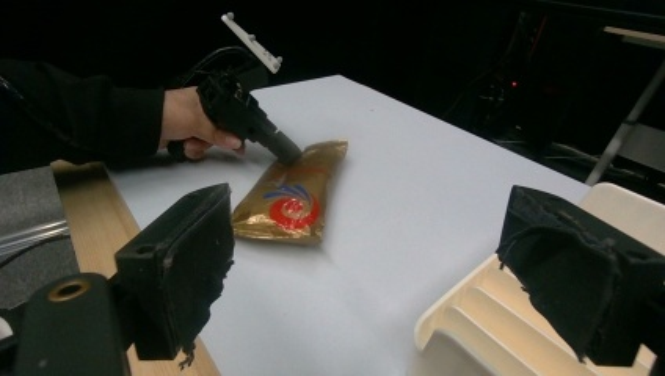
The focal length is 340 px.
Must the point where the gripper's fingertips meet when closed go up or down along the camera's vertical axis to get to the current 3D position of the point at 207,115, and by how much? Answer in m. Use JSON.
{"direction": "up", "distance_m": 0.085}

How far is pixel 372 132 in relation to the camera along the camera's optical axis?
537mm

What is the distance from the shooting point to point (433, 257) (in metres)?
0.324

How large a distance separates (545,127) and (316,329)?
79.19 inches

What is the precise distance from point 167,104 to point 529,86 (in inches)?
78.75

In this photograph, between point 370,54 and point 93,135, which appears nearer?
point 93,135

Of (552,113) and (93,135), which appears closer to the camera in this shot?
(93,135)

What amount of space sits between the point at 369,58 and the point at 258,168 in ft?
2.879

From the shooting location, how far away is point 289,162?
15.83 inches

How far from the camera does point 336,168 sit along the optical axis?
0.408 m

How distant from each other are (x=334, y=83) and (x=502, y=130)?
5.104 feet

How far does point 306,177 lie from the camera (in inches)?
14.41

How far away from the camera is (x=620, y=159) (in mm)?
1693

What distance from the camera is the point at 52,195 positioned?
3.977ft

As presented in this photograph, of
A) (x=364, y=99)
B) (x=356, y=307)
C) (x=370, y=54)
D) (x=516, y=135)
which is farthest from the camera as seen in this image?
(x=516, y=135)

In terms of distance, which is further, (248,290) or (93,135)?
(93,135)

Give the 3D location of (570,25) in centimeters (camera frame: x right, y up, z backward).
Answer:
(114.6, 77.9, -162.6)

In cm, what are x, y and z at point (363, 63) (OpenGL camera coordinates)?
(10.6, 42.2, -115.7)

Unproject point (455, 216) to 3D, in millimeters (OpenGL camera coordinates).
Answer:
(137, -33, -378)

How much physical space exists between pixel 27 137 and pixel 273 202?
9.40 inches

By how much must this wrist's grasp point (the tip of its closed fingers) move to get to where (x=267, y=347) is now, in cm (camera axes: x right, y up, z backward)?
(-5.4, -10.6, -12.6)

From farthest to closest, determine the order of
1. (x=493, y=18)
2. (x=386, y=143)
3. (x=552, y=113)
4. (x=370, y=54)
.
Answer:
(x=552, y=113)
(x=493, y=18)
(x=370, y=54)
(x=386, y=143)

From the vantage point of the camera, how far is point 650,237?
0.270 metres

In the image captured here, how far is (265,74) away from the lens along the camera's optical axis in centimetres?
36.9

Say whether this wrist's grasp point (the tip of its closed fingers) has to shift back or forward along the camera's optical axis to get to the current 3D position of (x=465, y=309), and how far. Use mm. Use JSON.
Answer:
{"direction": "forward", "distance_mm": 108}

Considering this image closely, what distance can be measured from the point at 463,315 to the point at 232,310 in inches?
6.52

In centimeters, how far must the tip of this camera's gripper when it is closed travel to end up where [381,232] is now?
24.2
